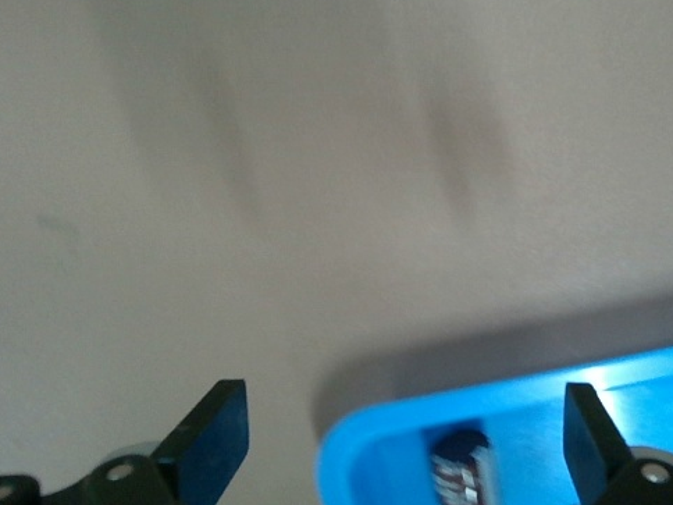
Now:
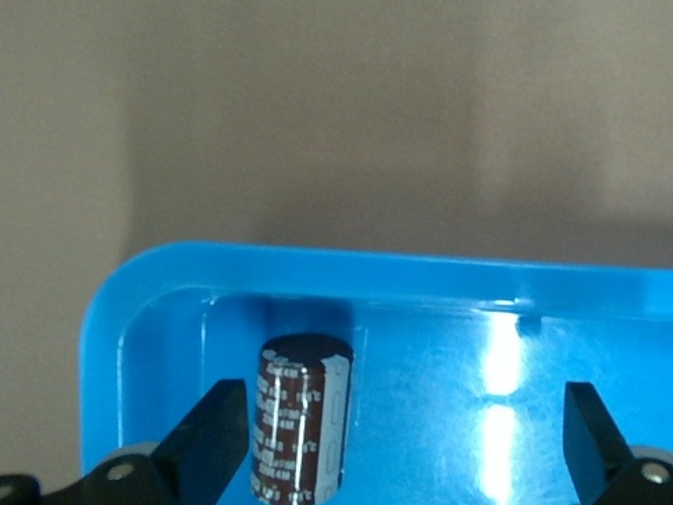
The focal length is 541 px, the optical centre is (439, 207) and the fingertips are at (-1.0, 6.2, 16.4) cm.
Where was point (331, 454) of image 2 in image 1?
out of view
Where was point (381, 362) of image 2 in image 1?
[510, 444]
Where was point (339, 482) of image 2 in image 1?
out of view
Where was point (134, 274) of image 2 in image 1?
[333, 441]
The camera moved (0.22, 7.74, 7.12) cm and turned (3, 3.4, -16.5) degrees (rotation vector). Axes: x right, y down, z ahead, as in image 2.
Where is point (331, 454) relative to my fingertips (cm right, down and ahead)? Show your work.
Same point in image 1: out of view, so can't triangulate
Depth ≈ 16.7 cm
Right of the camera = (x - centre x) × depth / focal length = (331 - 439) × 16.7 / 541 = -3.3 cm
Down from the camera = (y - centre y) × depth / focal length = (454 - 207) × 16.7 / 541 = 7.6 cm
From the fingertips = (right, down, depth) - fingertips = (-3.3, 7.6, 16.7) - (-1.0, 6.2, 16.4) = (-2.3, 1.4, 0.3) cm
Between the fingers? maybe
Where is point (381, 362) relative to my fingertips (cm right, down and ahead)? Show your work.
Same point in image 1: (510, 444)
Lens distortion: small
Without the rotation = (510, 444) rotated by (-3, -3.4, 16.5) degrees = (404, 484)
Shift in y = 484 - 362 = 122 px
Pixels from centre = 484 - 207 = 277 px
Depth = (focal length × move down - pixels from centre × move ahead) / shift = (541 × 7.74 - 277 × 7.12) / 122 = (4187.34 - 1972.24) / 122 = 2215.1 / 122 = 18.2 cm
Right of the camera = (x - centre x) × depth / focal length = (381 - 439) × 18.2 / 541 = -2.0 cm
Down from the camera = (y - centre y) × depth / focal length = (362 - 207) × 18.2 / 541 = 5.2 cm
From the fingertips = (right, down, depth) - fingertips = (-2.0, 5.2, 18.2) - (-1.0, 6.2, 16.4) = (-1.0, -1.0, 1.8) cm
Between the fingers? no
